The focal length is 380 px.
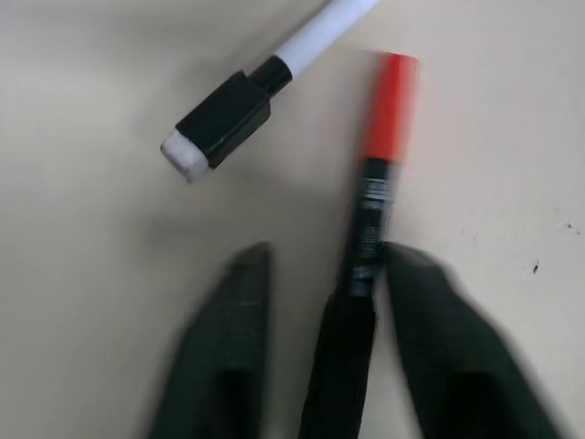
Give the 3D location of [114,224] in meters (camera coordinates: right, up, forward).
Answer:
(-0.048, -0.001, 0.103)

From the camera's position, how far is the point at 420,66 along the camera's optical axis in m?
0.115

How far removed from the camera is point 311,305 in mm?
97

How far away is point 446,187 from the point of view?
0.361 feet

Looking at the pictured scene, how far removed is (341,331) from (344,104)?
0.211 feet

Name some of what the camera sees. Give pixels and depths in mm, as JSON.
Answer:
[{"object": "red marker", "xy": [386, 104], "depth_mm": 110}]

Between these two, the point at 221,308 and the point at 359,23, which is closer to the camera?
the point at 221,308

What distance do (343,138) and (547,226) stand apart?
6.6cm

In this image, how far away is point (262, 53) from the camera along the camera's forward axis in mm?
113

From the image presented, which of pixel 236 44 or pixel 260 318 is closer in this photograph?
pixel 260 318

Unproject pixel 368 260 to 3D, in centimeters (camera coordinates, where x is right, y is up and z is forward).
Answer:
(2.1, -1.1, 10.5)

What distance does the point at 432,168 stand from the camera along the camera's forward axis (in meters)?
0.111

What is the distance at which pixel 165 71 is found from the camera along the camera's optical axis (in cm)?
11.0

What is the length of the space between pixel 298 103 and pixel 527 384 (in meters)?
0.087

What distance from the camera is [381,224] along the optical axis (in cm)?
10.2

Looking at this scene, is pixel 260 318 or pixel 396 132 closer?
pixel 260 318

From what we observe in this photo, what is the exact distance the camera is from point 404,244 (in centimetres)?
10.4

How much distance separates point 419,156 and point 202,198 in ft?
0.207
